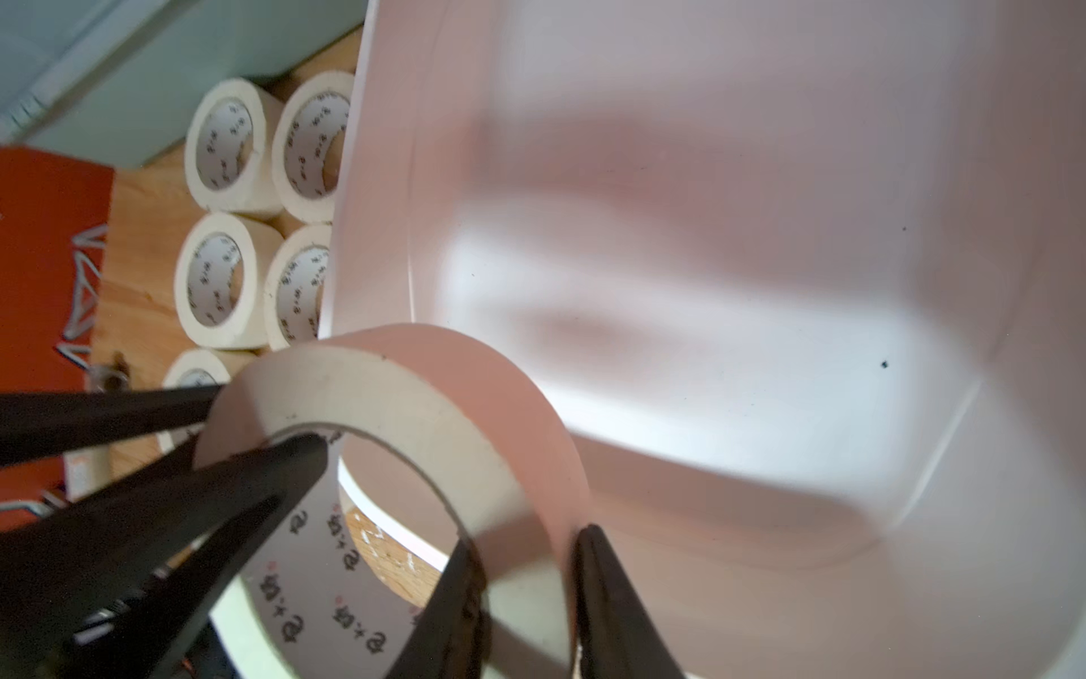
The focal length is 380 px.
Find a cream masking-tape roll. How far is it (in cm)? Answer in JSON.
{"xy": [235, 121], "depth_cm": 38.9}
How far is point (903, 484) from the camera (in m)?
0.192
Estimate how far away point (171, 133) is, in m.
0.425
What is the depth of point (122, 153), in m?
0.435
